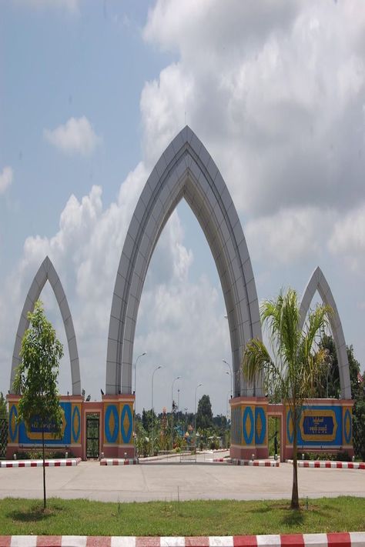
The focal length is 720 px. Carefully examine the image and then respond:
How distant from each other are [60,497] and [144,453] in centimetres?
4995

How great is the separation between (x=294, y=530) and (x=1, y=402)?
2683 inches

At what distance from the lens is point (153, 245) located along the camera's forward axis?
135ft

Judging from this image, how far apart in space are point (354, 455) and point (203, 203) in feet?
61.4

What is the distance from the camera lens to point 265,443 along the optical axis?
39.2 meters

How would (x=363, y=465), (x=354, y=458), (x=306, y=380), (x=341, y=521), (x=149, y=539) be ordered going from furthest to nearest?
(x=354, y=458) → (x=363, y=465) → (x=306, y=380) → (x=341, y=521) → (x=149, y=539)

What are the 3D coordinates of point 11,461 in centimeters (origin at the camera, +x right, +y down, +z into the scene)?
(-882, 972, 3703)

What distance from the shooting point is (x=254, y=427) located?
38.8 m

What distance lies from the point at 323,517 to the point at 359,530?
131cm

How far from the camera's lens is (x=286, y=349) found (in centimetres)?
1802

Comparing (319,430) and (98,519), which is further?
(319,430)

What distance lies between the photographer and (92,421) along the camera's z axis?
43.9m

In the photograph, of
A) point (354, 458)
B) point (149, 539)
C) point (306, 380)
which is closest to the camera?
point (149, 539)

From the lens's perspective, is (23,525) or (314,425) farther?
(314,425)

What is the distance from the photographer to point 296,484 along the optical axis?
55.1 feet

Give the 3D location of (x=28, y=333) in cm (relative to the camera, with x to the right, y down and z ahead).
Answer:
(-386, 151, 1798)

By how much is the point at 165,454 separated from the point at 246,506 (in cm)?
5762

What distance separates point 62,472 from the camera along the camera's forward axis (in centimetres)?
3066

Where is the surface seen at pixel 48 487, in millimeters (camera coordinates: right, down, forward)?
(-4439, 7072, 23656)

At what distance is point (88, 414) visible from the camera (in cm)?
4116

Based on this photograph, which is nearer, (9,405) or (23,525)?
(23,525)

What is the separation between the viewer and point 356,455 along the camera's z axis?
45.0 metres

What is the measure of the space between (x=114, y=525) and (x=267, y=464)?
22965mm
